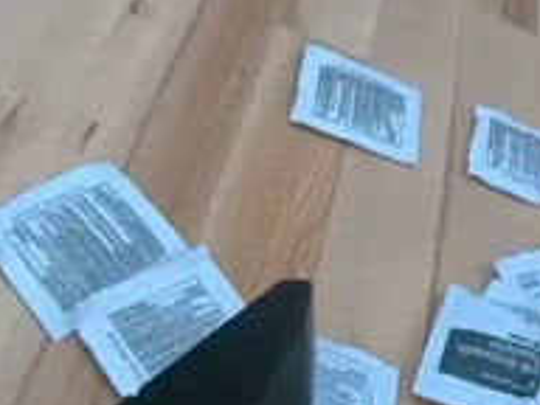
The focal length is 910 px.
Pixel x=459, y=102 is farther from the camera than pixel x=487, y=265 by 60 millimetres.
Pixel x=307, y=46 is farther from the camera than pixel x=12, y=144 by 81 millimetres.
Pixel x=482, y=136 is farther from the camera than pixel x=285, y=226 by 65 millimetres.
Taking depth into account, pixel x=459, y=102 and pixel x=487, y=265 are 93 millimetres apart.
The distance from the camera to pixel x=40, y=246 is 299 millimetres.
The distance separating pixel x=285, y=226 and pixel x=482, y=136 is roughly 117 millimetres.
